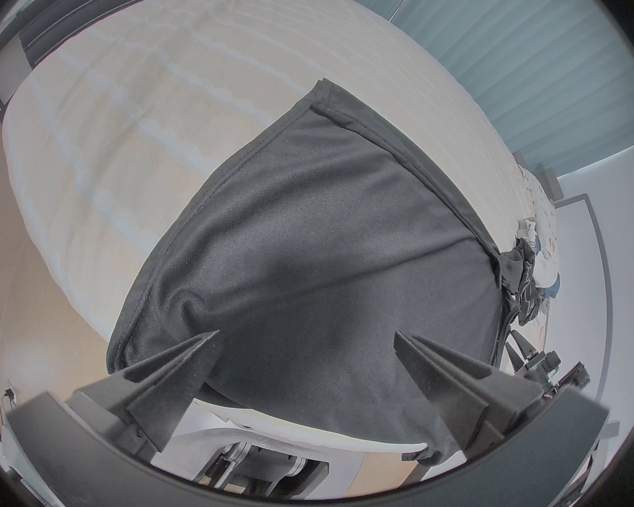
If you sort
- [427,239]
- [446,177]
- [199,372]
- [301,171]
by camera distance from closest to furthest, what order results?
[199,372] → [301,171] → [427,239] → [446,177]

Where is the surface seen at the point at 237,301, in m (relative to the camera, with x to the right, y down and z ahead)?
(-0.055, 0.033, 0.122)

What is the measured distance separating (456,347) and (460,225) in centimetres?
17.8

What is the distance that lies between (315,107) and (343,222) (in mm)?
137

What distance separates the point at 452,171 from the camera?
27.9cm

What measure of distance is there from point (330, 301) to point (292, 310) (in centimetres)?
3.2

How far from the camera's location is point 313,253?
0.490ft

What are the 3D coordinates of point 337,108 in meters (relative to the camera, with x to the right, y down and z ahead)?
(0.025, -0.167, 0.181)

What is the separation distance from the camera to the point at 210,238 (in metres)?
0.12

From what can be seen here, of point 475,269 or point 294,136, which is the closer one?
point 294,136

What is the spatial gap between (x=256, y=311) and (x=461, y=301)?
271 mm

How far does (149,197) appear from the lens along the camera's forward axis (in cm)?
10.8

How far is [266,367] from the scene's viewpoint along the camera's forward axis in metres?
0.12

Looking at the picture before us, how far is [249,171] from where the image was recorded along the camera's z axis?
0.459 ft

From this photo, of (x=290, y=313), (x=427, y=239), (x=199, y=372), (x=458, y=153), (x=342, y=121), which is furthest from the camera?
(x=458, y=153)

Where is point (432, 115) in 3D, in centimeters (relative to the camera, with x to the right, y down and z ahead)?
(25.0, -28.7, 30.1)

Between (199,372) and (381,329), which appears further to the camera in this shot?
(381,329)

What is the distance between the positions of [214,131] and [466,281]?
1.196ft

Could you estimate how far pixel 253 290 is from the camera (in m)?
0.13

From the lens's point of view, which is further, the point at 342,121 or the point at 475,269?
the point at 475,269

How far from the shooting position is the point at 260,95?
0.513ft

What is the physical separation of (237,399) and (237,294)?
0.244 ft

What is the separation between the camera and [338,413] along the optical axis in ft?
0.44
